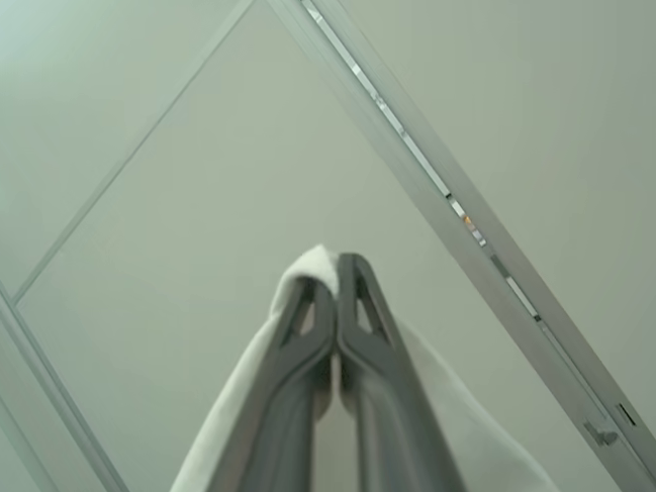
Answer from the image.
* **farther target (the point at (223, 166), the point at (583, 386)):** the point at (223, 166)
* **dist the point at (50, 454) to the point at (538, 360):** 100 cm
* **the point at (505, 178) depth value:** 60 cm
